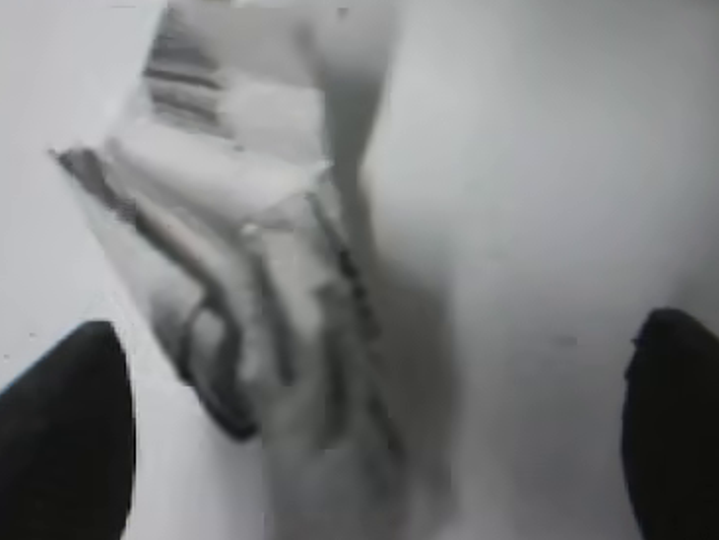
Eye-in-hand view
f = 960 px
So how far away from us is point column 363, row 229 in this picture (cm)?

Roughly 13.3 centimeters.

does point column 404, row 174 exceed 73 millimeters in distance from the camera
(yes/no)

Yes.

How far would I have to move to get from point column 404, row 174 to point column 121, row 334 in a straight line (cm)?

Roughly 4.7 centimeters.

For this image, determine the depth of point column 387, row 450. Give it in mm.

Roughly 136 millimeters.

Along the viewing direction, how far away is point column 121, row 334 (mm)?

Roughly 140 millimeters.

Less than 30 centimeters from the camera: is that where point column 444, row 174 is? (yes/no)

Yes.

